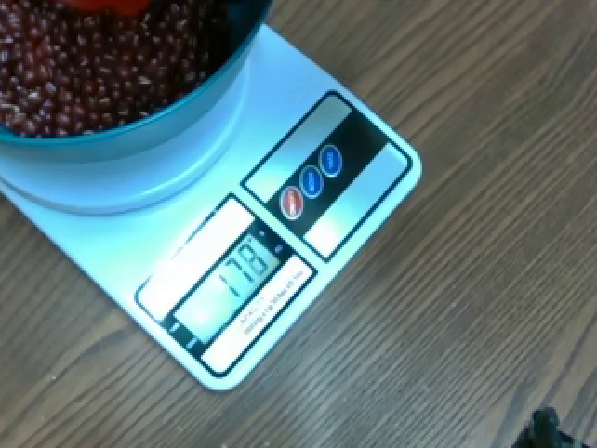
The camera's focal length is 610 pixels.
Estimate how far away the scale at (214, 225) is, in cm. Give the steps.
Physical size: about 15.0 cm
Edge pixels: (89, 276), (299, 52)
Size in pixels = sqrt((299 - 89)^2 + (276 - 52)^2) = 307 px
Depth = focal length * physical size / size in pixels = 610 * 15.0 / 307 = 29.8 cm
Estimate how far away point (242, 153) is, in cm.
28.9
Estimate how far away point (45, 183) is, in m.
0.271
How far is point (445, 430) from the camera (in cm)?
27.8
